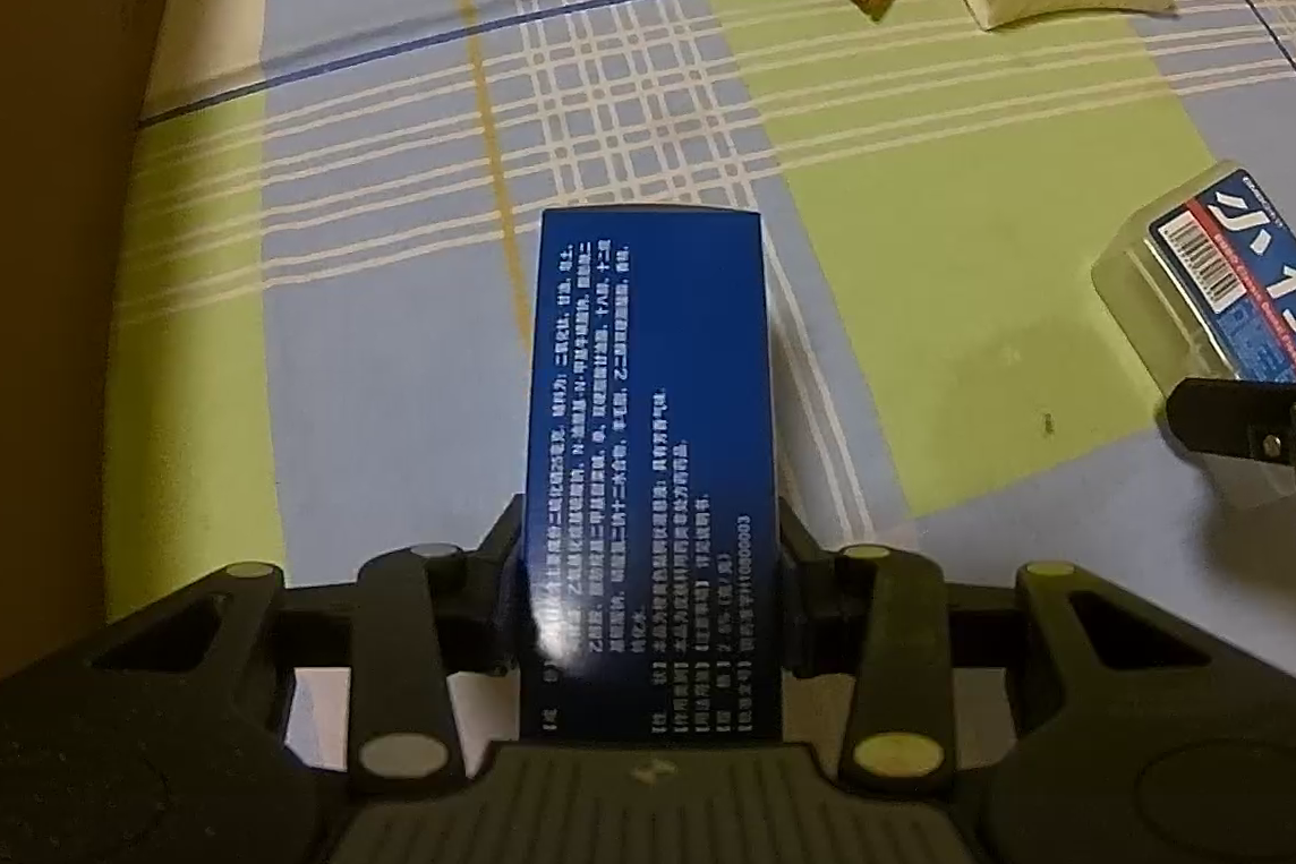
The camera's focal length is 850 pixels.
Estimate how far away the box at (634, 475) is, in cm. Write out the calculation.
Actual size ≈ 3.6 cm
Edges: (527, 475), (774, 475)
Apparent size = 774 − 527 = 247 px
Distance = focal length × actual size ÷ apparent size = 850 × 3.6 ÷ 247 = 12.4 cm
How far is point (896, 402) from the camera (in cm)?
19.8
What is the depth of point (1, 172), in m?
0.156
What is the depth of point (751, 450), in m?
0.123
